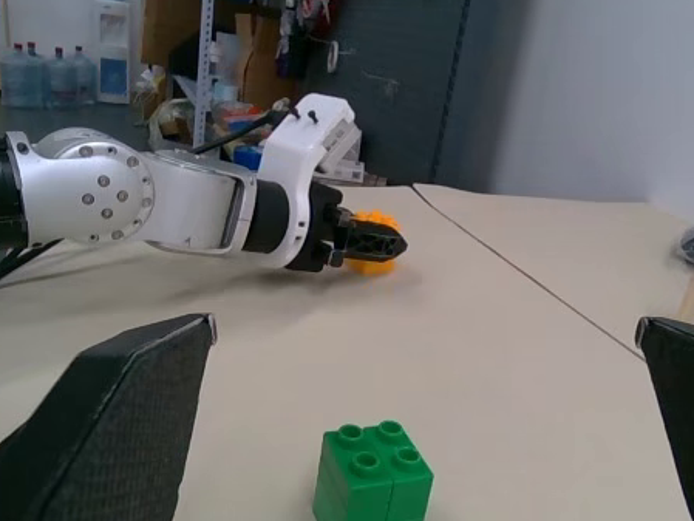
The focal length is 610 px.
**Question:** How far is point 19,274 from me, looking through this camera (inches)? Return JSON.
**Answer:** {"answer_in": 15.3}

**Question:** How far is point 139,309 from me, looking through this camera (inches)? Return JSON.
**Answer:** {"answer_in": 14.3}

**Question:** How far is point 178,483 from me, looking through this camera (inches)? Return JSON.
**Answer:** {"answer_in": 3.3}

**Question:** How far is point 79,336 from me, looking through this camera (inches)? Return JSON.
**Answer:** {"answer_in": 12.9}

